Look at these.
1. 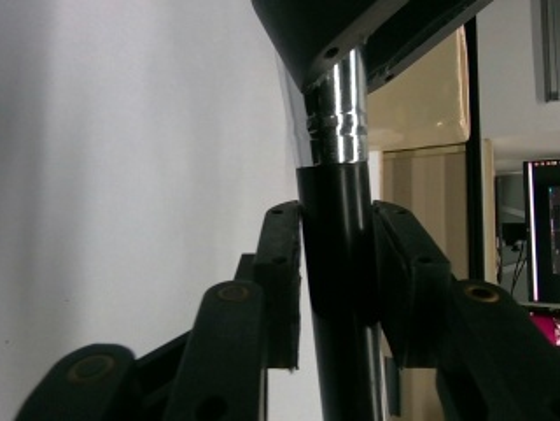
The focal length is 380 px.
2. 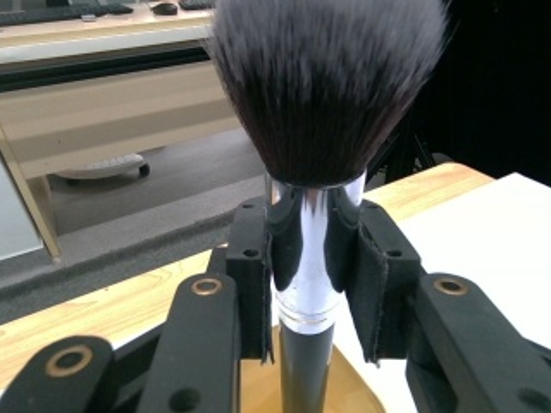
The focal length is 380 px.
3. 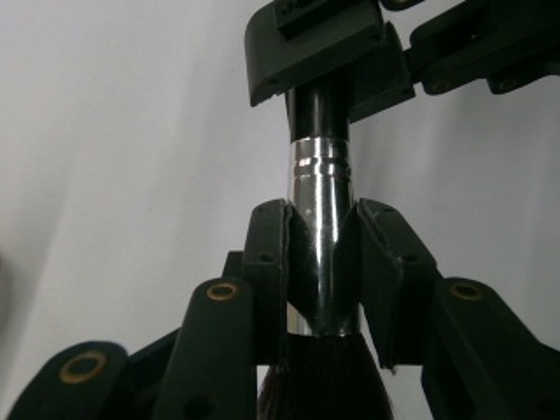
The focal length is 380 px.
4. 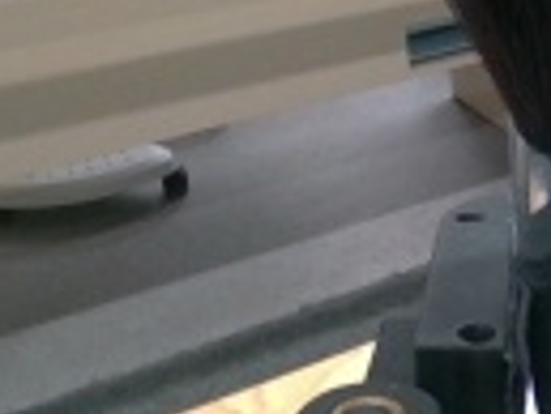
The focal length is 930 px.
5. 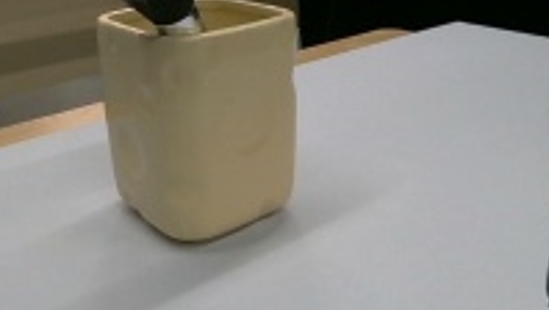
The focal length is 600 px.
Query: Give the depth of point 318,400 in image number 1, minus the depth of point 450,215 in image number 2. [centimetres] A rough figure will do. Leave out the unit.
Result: -17
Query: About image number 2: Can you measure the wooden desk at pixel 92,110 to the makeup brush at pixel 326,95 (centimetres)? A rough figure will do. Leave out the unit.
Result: 132
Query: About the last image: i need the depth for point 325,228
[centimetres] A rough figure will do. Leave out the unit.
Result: 33
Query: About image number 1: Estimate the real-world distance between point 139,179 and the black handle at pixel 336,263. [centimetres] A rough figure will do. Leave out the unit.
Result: 11
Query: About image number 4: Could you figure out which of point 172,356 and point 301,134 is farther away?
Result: point 301,134
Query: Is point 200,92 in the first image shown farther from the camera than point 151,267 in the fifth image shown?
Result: no
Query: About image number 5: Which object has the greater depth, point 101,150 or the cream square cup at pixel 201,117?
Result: point 101,150
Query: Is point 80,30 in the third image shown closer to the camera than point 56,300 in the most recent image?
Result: yes
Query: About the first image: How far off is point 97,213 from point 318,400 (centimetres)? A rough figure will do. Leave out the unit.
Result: 24
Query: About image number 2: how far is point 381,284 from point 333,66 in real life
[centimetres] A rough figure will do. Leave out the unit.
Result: 4
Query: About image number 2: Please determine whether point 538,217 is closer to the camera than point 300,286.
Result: no
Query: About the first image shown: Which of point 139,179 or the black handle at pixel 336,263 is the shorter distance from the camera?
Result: black handle at pixel 336,263
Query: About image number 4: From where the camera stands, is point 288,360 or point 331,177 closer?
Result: point 288,360
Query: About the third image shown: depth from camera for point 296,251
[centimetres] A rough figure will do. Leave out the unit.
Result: 9
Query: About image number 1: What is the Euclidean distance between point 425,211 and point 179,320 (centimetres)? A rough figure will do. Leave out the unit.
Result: 140
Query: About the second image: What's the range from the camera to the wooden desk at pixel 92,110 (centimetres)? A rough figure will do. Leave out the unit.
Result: 120
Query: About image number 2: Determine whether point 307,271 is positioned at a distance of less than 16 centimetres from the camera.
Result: yes
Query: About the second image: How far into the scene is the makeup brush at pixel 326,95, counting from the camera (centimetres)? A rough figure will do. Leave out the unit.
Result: 6
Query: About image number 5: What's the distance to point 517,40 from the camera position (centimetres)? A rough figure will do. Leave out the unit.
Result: 68
